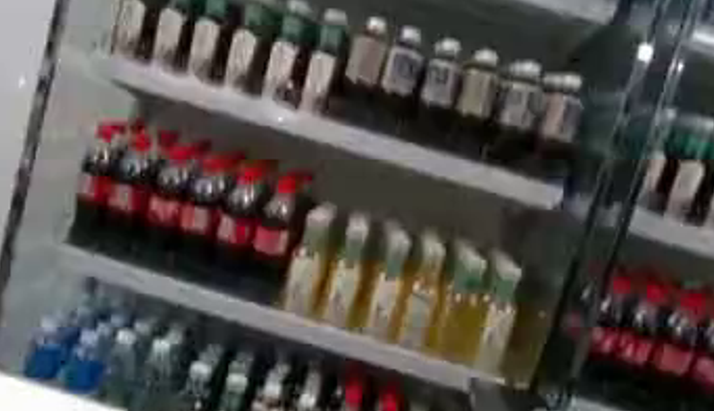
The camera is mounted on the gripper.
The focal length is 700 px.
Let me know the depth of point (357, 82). 129cm.
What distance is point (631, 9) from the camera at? 121cm.
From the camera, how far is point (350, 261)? 127cm.
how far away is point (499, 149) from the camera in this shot 130cm.
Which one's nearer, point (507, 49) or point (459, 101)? Point (459, 101).
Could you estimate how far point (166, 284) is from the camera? 124cm.
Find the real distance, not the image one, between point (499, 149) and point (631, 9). 31cm.
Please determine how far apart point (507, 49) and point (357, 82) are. 43cm.
